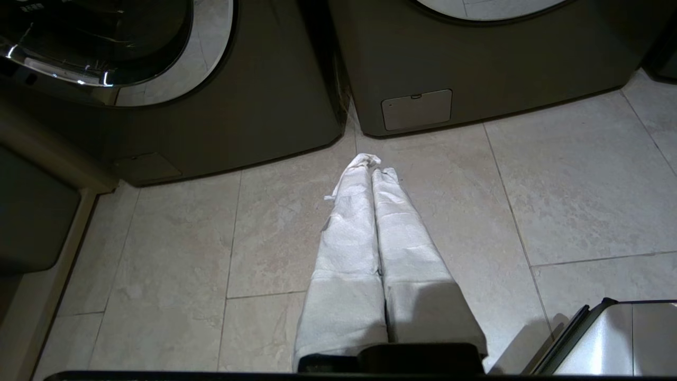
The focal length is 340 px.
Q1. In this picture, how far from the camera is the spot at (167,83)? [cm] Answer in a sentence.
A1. As far as I can tell, the spot at (167,83) is 69.7 centimetres from the camera.

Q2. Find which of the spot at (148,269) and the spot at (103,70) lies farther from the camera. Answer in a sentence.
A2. When the spot at (148,269) and the spot at (103,70) are compared by camera distance, the farther is the spot at (148,269).

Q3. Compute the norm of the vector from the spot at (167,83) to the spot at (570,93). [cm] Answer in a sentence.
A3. The estimated distance from the spot at (570,93) to the spot at (167,83) is 92.1 centimetres.

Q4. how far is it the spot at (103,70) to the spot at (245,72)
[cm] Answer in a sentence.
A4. The estimated distance from the spot at (245,72) to the spot at (103,70) is 27.5 centimetres.

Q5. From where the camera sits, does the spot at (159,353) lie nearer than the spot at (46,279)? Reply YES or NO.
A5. YES

